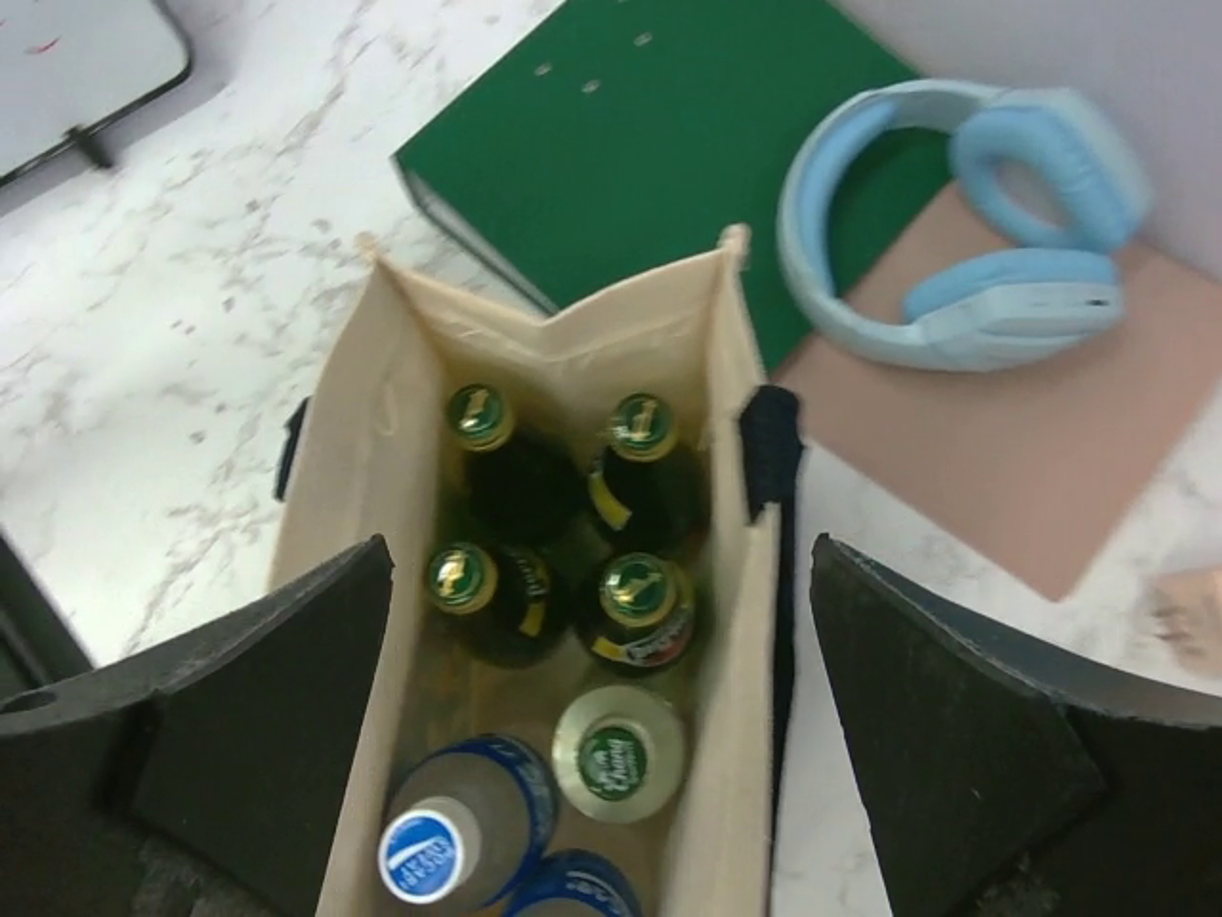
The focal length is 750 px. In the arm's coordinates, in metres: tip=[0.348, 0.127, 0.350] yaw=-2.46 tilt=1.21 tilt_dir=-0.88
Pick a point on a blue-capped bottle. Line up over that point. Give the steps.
Blue-capped bottle: pixel (468, 831)
Going straight down, the gripper lands at: (615, 659)
Error right in the image: about -0.050 m
Error up in the image: about -0.065 m
Image right, in the arm's axes = (cos(yaw), sin(yaw)) = (cos(-2.46), sin(-2.46)) = (-0.777, -0.630)
Image up, in the arm's axes = (-sin(yaw), cos(yaw)) = (0.630, -0.777)
Move = error right * image right + error up * image up = -0.050 * (-0.777, -0.630) + (-0.065) * (0.630, -0.777) = (-0.002, 0.082) m
Goal = tip + move = (0.348, 0.127) + (-0.002, 0.082) = (0.346, 0.209) m
Distance to move = sqrt((-0.002)^2 + 0.082^2) = 0.082 m
Lined up to begin with (within 0.02 m)? 0.082 >= 0.02, so no
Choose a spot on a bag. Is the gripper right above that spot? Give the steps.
Bag: pixel (669, 333)
Going straight down, the gripper lands at: (615, 659)
Error right in the image: about 0.024 m
Error up in the image: about 0.107 m
Image right, in the arm's axes = (cos(yaw), sin(yaw)) = (cos(-2.46), sin(-2.46)) = (-0.777, -0.630)
Image up, in the arm's axes = (-sin(yaw), cos(yaw)) = (0.630, -0.777)
Move = error right * image right + error up * image up = 0.024 * (-0.777, -0.630) + 0.107 * (0.630, -0.777) = (0.049, -0.098) m
Goal = tip + move = (0.348, 0.127) + (0.049, -0.098) = (0.397, 0.029) m
Distance to move = sqrt(0.049^2 + (-0.098)^2) = 0.110 m
Lined up (within 0.02 m)? 0.110 >= 0.02, so no
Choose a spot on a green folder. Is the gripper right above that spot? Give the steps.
Green folder: pixel (642, 125)
Going straight down, the gripper lands at: (615, 659)
Error right in the image: about 0.022 m
Error up in the image: about 0.358 m
Image right, in the arm's axes = (cos(yaw), sin(yaw)) = (cos(-2.46), sin(-2.46)) = (-0.777, -0.630)
Image up, in the arm's axes = (-sin(yaw), cos(yaw)) = (0.630, -0.777)
Move = error right * image right + error up * image up = 0.022 * (-0.777, -0.630) + 0.358 * (0.630, -0.777) = (0.208, -0.292) m
Goal = tip + move = (0.348, 0.127) + (0.208, -0.292) = (0.556, -0.165) m
Distance to move = sqrt(0.208^2 + (-0.292)^2) = 0.359 m
Lined up (within 0.02 m)? 0.359 >= 0.02, so no
